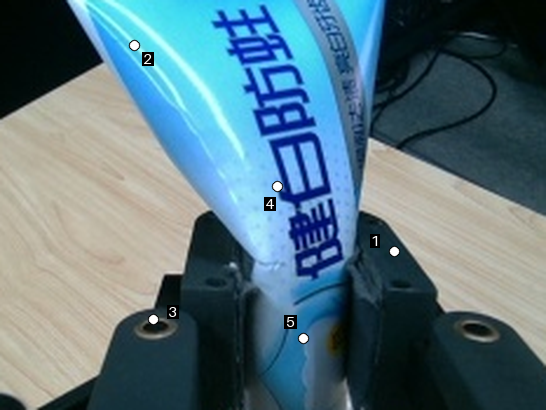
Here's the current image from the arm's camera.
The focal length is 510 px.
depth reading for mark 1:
89 mm
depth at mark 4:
82 mm
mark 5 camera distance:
85 mm
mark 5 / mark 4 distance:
26 mm
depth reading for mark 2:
79 mm
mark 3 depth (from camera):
74 mm
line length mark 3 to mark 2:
42 mm
